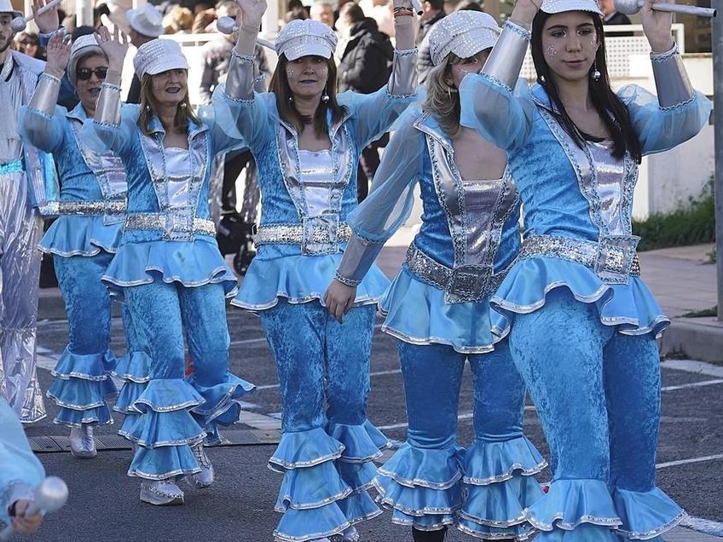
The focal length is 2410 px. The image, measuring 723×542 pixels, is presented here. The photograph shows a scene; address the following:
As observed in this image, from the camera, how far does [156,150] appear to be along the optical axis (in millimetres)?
10242

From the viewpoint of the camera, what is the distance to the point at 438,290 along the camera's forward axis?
7873mm

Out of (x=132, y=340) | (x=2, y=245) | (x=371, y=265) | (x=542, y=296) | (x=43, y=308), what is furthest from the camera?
(x=43, y=308)

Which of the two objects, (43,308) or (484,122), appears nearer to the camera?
(484,122)

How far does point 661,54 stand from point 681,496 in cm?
338

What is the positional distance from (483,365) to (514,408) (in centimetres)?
17

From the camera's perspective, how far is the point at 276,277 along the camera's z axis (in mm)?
8966

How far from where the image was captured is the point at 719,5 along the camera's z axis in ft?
47.3

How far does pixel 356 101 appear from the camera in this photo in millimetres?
9247

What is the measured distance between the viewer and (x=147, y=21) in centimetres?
1247

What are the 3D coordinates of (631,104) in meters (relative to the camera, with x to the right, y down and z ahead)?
(0.80, -0.49, 7.13)

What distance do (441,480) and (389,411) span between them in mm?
4863

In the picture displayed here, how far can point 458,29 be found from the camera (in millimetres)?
7862

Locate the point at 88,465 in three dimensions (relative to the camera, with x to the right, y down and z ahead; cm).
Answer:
(-127, 90, 1117)

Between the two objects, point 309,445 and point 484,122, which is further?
point 309,445

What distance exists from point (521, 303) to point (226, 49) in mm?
13915

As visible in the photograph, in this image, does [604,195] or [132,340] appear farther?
[132,340]

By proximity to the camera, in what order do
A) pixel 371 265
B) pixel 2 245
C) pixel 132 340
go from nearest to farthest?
pixel 371 265 < pixel 132 340 < pixel 2 245

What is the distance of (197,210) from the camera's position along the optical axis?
10.2 m

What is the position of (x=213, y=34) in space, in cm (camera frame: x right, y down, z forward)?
(-148, -237, 2405)

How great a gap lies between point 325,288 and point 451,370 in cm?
116

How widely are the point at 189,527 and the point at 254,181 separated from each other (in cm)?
1030

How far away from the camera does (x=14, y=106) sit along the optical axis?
12.7 m
